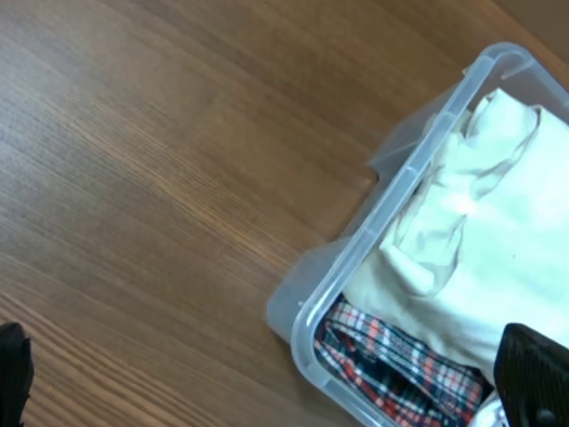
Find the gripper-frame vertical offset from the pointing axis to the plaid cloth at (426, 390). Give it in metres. down by 0.224 m
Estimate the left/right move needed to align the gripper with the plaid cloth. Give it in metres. right by 0.116 m
